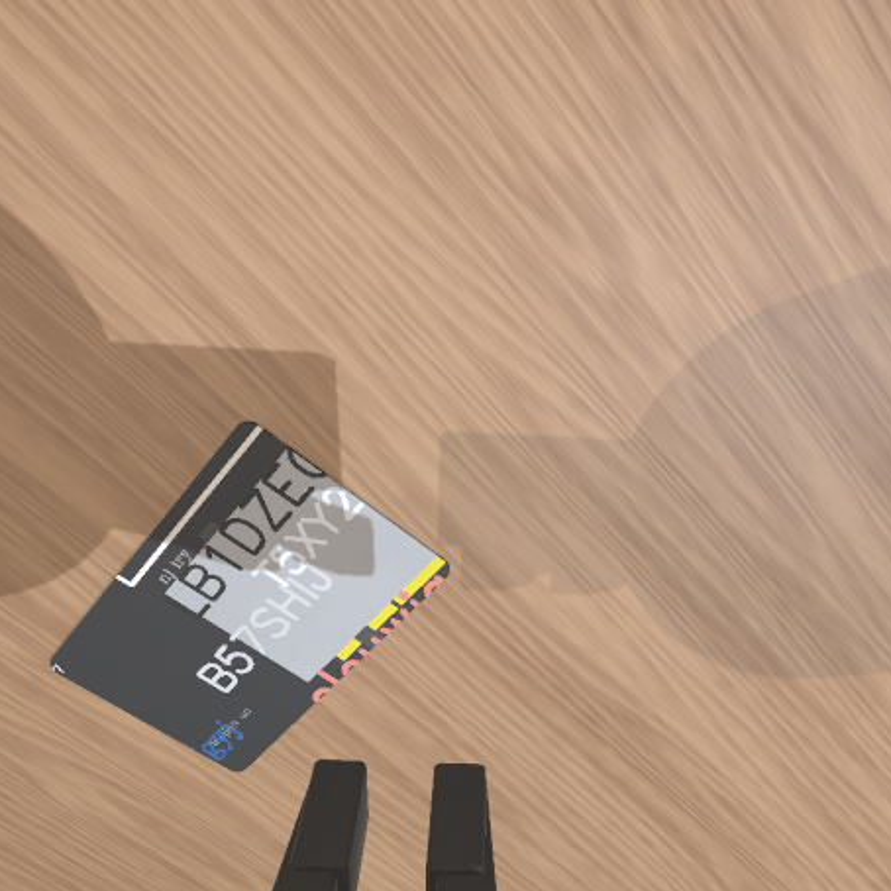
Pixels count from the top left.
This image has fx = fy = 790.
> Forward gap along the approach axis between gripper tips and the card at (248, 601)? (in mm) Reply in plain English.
Projected onto the approach axis, the distance from the fingertips to the card at (248, 601) comes to 55 millimeters.
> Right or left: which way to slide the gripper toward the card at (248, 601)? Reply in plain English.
From the hand's current position, the card at (248, 601) is to the left.
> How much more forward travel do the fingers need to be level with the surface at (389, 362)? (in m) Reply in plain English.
The fingertips would draw level with the surface at (389, 362) after a forward move of 0.055 meters.
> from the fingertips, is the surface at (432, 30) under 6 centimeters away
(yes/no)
no
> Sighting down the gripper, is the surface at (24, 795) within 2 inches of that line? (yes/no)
no
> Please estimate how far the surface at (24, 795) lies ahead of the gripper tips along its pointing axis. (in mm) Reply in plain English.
Along where the gripper points, the separation between its tips and the surface at (24, 795) is 56 millimeters.
